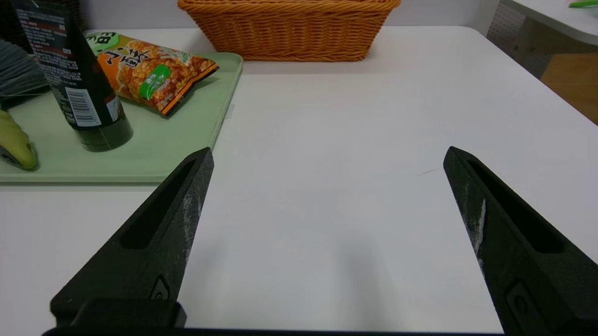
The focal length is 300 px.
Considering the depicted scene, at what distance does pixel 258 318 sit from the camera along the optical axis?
7.16 inches

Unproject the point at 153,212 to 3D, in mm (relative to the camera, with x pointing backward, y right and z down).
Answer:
(-85, -42, 12)

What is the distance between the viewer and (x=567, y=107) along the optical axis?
13.85 inches

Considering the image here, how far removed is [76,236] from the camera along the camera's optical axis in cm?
22.7

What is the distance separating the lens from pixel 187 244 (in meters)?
0.093

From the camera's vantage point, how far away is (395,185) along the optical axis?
26.2cm

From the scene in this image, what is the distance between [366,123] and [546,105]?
222 mm

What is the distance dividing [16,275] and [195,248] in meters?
0.119

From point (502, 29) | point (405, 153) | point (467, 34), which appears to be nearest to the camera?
point (405, 153)

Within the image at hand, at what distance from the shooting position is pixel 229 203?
0.249 metres

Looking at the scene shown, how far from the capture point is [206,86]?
0.397 m

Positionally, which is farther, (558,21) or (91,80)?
(558,21)

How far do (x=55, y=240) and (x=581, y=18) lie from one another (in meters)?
0.899

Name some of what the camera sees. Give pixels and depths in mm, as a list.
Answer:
- snack bag [151, 74]: 342 mm

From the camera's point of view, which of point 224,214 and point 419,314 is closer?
point 419,314

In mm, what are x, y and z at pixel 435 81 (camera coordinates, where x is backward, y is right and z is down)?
(-402, 179, -117)

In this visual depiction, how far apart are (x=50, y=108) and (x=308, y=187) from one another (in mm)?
336

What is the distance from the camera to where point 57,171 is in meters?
0.279
